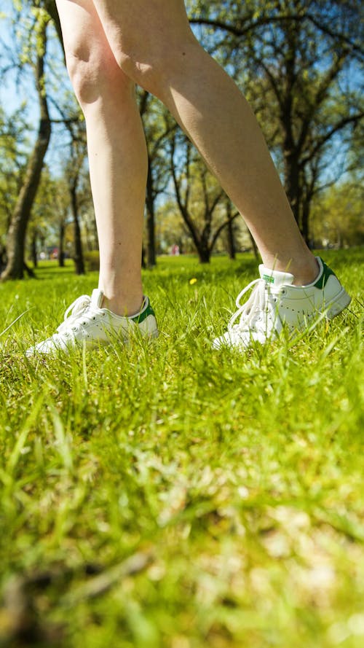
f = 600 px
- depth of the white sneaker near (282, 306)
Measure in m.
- 1.073 m.
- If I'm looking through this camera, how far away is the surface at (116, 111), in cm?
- 118.3 cm.
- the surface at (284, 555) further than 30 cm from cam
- Yes.
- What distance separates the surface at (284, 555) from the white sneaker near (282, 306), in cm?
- 54.7 cm.
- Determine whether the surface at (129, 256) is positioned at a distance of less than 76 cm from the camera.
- No.
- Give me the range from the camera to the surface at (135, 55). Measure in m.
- 1.032 m.
